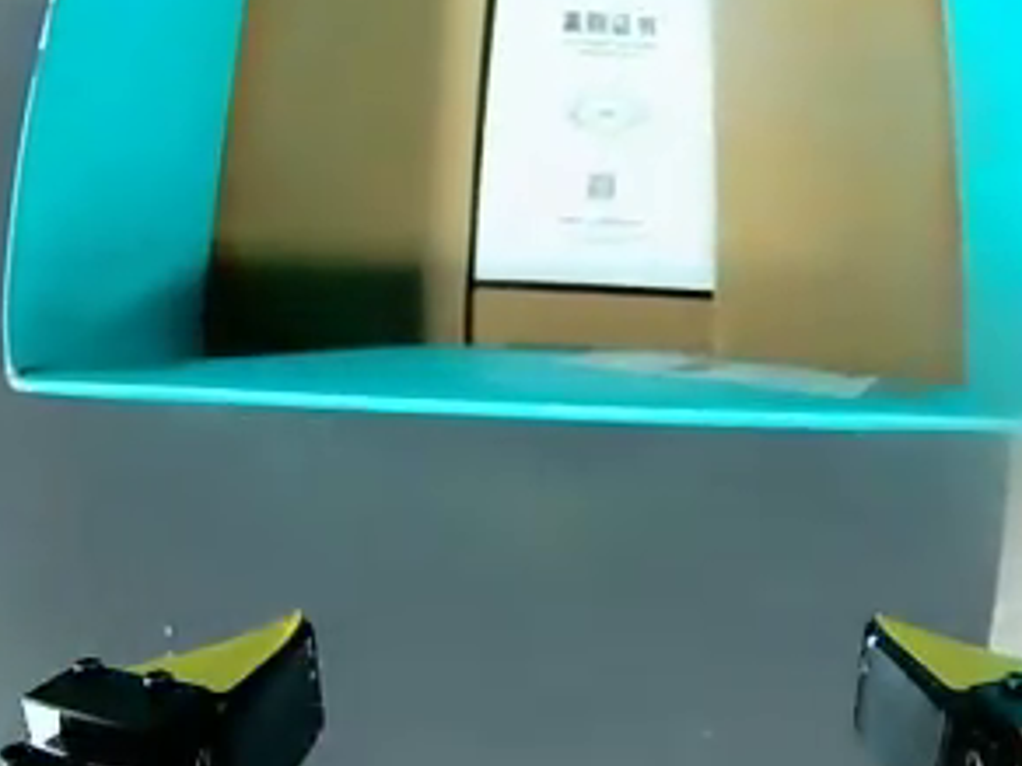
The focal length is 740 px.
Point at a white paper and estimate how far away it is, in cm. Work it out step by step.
Position in the image: (600, 131)
Opposite edges: (484, 129), (711, 140)
Span in the image = √((711 − 484)² + (140 − 129)²) = 227 px
Physical span ≈ 11.1 cm
Depth = focal length × physical span ÷ span in the image = 740 × 11.1 ÷ 227 = 36.2 cm
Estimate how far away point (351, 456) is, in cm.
34.9
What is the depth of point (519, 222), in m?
0.35
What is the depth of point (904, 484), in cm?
35.0
